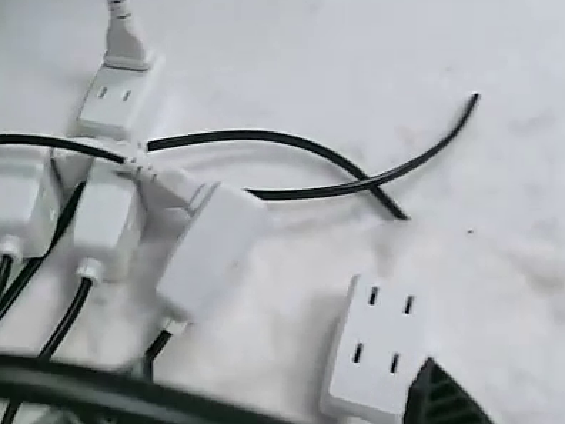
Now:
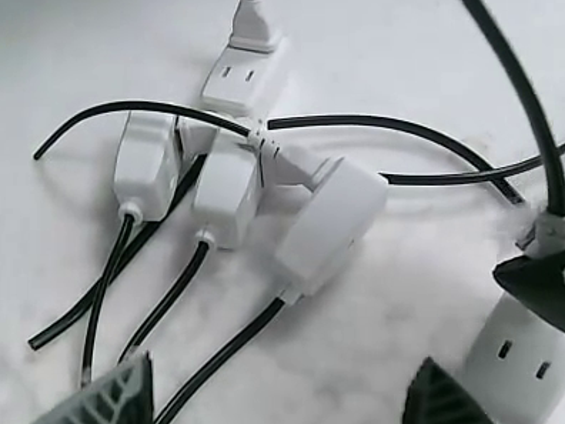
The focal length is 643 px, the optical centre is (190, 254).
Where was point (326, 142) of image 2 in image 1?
[209, 158]
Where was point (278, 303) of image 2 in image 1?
[166, 335]
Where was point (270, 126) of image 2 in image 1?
[150, 147]
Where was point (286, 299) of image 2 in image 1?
[172, 330]
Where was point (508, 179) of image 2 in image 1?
[382, 186]
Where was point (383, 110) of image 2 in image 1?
[261, 123]
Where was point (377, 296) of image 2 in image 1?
[265, 316]
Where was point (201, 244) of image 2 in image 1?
[84, 280]
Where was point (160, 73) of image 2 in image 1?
[36, 94]
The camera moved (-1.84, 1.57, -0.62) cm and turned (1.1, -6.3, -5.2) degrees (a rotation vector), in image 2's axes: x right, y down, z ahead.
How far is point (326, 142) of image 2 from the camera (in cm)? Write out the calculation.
In image 1: (209, 158)
Lens distortion: small
Corrected for the turn = (209, 158) rotated by (-1.1, 6.3, 5.2) degrees = (288, 175)
Shift in x = 288 - 326 = -38 px
Pixels from centre = 288 - 190 = 98 px
Depth = (focal length * move right - pixels from centre * move ahead) / shift = (643 * (-1.84) - 98 * (-0.62)) / (-38) = (-1183.12 - (-60.76)) / (-38) = -1122.36 / (-38) = 29.5 cm
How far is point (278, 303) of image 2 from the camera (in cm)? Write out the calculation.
In image 1: (166, 335)
Lens distortion: small
Corrected for the turn = (166, 335) rotated by (-1.1, 6.3, 5.2) degrees = (229, 348)
Shift in x = 229 - 278 = -49 px
Pixels from centre = 229 - 190 = 39 px
Depth = (focal length * move right - pixels from centre * move ahead) / shift = (643 * (-1.84) - 39 * (-0.62)) / (-49) = (-1183.12 - (-24.18)) / (-49) = -1158.94 / (-49) = 23.7 cm
